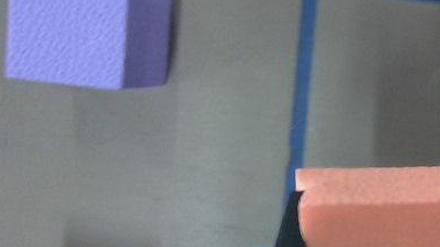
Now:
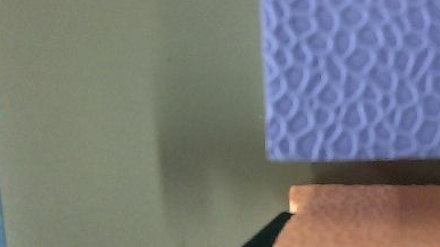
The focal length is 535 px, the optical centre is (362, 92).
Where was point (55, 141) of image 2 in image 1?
out of view
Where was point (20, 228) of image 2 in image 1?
out of view
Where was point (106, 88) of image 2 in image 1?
out of view
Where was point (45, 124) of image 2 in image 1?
out of view
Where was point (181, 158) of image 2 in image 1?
[11, 93]
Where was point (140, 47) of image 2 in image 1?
out of view
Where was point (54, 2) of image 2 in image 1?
out of view
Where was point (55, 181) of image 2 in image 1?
out of view
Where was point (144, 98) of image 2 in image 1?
out of view
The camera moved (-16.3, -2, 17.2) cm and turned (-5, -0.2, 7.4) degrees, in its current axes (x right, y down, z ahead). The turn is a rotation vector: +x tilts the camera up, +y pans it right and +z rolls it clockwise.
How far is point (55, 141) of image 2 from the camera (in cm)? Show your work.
In image 1: out of view, so can't triangulate
Depth ≈ 15.9 cm
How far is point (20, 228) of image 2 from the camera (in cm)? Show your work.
In image 1: out of view, so can't triangulate
Depth ≈ 16.3 cm
